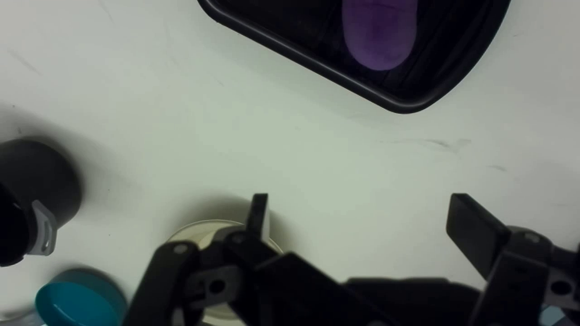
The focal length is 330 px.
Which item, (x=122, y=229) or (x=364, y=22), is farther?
(x=122, y=229)

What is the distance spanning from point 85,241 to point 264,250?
1.349 feet

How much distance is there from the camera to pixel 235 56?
323 mm

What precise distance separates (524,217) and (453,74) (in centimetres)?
19.8

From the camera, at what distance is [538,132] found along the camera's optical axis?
1.086ft

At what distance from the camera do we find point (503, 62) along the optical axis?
307 millimetres

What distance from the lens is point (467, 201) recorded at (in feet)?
0.473

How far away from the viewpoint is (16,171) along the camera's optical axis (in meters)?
0.320

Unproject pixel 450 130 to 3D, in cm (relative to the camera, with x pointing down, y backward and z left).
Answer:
(-3.4, -33.7, -16.1)

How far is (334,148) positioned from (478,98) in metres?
0.147

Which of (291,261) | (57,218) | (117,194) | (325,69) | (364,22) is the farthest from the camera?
(117,194)

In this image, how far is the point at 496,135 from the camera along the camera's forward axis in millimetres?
335

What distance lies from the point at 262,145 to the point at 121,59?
163 mm

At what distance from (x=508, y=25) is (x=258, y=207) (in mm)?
295

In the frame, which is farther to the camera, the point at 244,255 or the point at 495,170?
the point at 495,170

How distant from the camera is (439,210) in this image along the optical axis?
37.4cm

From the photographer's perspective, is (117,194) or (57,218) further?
(117,194)

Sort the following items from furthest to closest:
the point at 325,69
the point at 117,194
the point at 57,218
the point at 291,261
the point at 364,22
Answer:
the point at 117,194, the point at 57,218, the point at 325,69, the point at 364,22, the point at 291,261

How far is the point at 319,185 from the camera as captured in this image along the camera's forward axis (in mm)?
373

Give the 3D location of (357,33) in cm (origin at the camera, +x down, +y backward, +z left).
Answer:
(-9.9, -25.0, -5.0)

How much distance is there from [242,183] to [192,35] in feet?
0.529

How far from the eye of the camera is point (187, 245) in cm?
11.1

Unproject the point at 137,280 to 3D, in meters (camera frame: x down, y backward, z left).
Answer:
(0.155, -0.443, 0.205)
